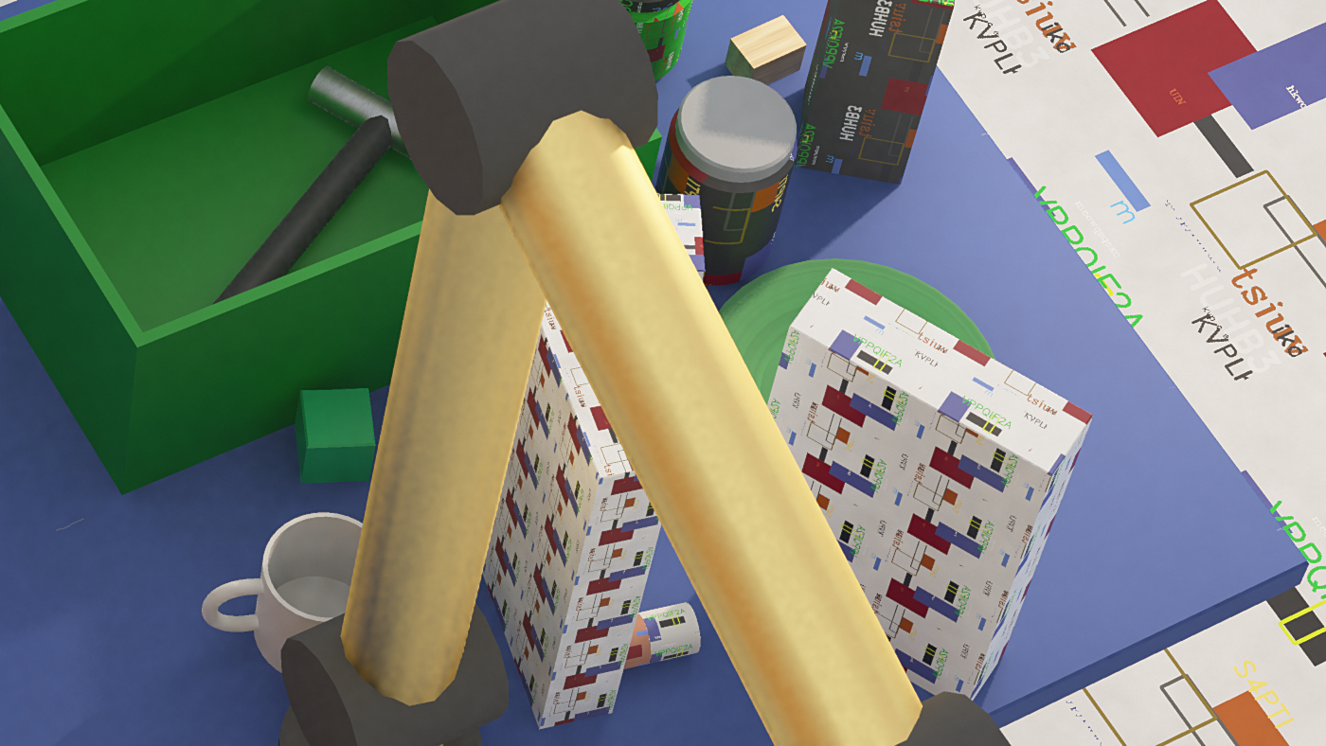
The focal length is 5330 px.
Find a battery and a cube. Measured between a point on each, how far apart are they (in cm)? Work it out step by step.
Battery: pixel (663, 635), depth: about 338.2 cm
Cube: pixel (334, 435), depth: about 341.4 cm
Offset in the image plane: about 24.5 cm
Depth offset = 341.4 - 338.2 = 3.2 cm
Straight-line distance = sqrt(offset in the image plane^2 + depth offset^2) = sqrt(24.5^2 + 3.2^2) = 24.7 cm
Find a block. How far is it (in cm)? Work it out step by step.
Location: (766, 52)
Opposite edges: (729, 70), (800, 38)
Apparent size = sqrt((800 - 729)^2 + (70 - 38)^2) = 78 px
True size: about 5.3 cm
Depth = focal length * true size / apparent size = 5330 * 5.3 / 78 = 362.2 cm
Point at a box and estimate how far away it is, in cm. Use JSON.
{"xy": [924, 473], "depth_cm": 325.3}
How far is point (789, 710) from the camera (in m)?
2.632
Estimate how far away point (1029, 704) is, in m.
3.442
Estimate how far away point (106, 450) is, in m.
3.413
